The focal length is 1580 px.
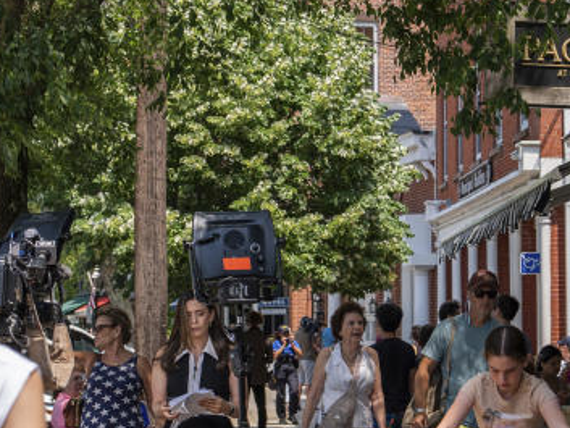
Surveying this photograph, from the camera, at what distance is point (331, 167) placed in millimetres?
30078

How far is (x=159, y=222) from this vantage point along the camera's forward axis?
16122mm

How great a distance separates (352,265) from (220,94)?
4.20m

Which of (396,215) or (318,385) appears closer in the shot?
(318,385)

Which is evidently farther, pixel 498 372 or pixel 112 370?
pixel 112 370

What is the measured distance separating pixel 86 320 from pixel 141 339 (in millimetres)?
27173

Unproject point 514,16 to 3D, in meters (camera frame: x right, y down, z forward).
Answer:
(1.73, -1.49, 11.95)

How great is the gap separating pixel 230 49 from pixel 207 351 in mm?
19804

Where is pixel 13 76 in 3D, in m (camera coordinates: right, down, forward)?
(-1.78, -0.90, 10.52)

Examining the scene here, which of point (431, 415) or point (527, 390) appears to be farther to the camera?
point (431, 415)

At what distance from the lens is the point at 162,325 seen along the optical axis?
15900 millimetres

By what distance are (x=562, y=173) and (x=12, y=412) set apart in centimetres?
1382

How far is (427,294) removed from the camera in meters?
43.7

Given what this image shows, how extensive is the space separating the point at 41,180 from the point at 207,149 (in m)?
11.5

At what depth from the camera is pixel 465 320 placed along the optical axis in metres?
11.4

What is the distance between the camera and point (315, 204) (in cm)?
3030

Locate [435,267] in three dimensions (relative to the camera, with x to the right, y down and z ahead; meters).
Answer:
(4.01, 1.42, 42.19)

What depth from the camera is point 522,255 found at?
26.9m

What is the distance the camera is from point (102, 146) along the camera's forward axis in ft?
54.7

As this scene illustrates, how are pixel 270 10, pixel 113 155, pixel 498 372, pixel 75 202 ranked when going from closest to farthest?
pixel 498 372 < pixel 270 10 < pixel 113 155 < pixel 75 202

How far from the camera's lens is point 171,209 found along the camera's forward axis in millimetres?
29497

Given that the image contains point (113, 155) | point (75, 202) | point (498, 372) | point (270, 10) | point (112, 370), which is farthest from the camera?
point (75, 202)

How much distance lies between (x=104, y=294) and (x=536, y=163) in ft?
29.2
